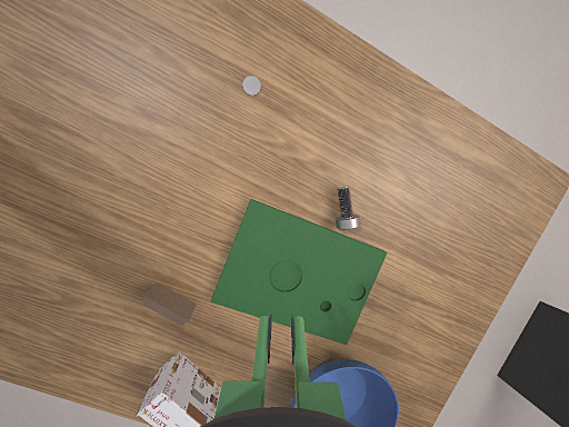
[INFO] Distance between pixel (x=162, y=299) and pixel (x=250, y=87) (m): 0.266 meters
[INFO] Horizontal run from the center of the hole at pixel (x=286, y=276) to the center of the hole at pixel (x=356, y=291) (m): 0.097 meters
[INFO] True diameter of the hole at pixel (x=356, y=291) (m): 0.025 meters
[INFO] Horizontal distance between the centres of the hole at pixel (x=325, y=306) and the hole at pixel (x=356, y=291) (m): 0.045 meters
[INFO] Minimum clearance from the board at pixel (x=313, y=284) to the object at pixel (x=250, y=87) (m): 0.122 meters
